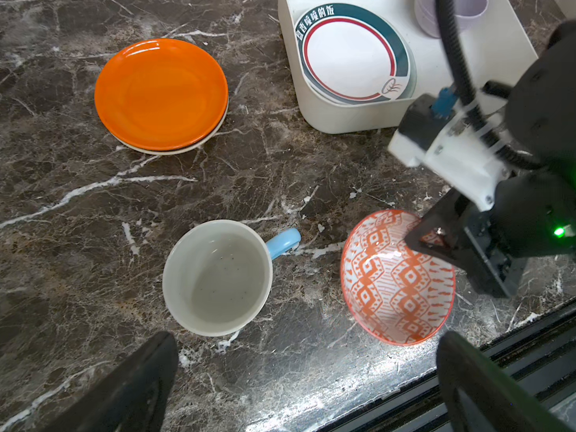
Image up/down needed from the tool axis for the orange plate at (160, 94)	Up.
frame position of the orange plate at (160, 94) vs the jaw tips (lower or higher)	Higher.
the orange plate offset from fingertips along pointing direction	30.0 centimetres.
